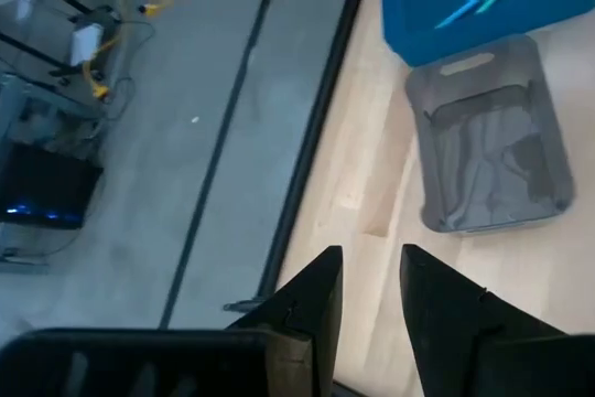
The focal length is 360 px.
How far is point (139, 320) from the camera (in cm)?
201.8
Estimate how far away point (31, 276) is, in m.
2.716
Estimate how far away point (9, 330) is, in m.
2.676
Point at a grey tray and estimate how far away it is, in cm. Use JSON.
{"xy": [497, 176], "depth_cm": 41.9}
